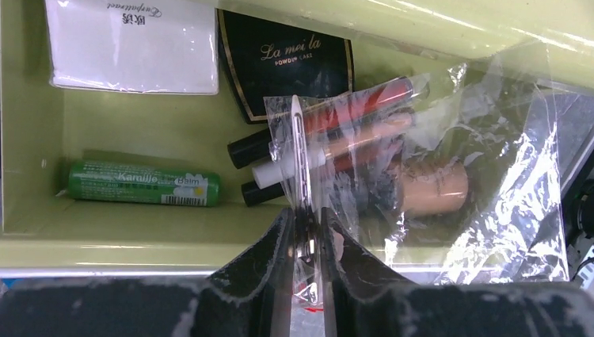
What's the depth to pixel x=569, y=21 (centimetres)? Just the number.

11.7

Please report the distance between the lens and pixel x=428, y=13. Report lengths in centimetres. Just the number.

10.7

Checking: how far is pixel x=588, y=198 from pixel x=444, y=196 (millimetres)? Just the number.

300

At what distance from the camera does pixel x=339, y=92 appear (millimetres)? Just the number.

184

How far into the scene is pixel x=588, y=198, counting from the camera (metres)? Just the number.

0.365

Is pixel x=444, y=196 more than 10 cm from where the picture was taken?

Yes.

